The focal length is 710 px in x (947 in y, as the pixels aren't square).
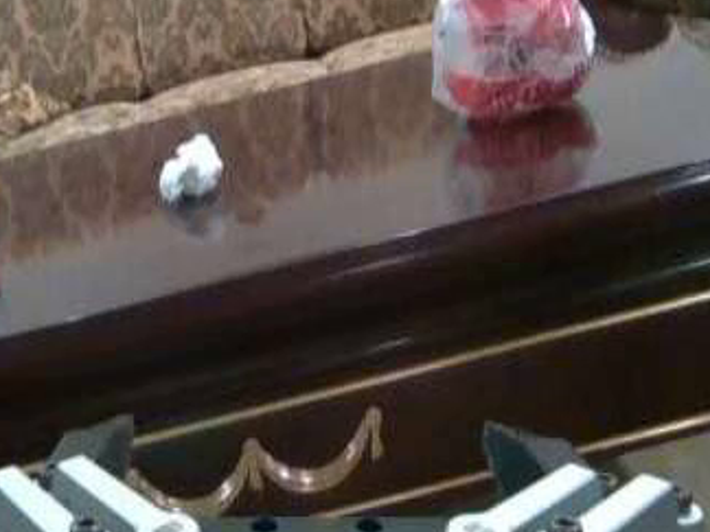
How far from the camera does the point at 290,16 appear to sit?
2173mm

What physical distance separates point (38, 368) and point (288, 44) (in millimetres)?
1744

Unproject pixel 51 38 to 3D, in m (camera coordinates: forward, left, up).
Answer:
(2.107, 0.953, 0.537)

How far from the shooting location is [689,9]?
162.5 centimetres

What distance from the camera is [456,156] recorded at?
2.305ft

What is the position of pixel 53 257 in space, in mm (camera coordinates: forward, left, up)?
(659, 292, 6)

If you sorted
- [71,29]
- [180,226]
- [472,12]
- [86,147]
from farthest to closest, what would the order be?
[71,29] > [86,147] > [472,12] > [180,226]

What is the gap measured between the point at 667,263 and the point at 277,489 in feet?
1.129

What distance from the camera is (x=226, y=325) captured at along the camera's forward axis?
53.5cm

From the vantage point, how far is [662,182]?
0.571m

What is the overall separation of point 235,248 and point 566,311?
27.2 centimetres

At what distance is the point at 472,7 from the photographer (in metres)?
0.758

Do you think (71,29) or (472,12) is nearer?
(472,12)

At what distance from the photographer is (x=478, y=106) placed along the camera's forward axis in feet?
2.583

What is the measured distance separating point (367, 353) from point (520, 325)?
0.126 metres

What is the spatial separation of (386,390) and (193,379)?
159 millimetres

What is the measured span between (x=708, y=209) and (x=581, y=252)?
97 mm

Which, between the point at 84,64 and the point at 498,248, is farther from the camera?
the point at 84,64

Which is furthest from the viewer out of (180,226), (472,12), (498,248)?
(472,12)

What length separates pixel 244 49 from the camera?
215.5 centimetres

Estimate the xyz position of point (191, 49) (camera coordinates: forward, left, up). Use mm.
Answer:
(2145, 509, 507)

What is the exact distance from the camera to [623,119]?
2.327 ft

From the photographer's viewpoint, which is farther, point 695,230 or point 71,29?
point 71,29
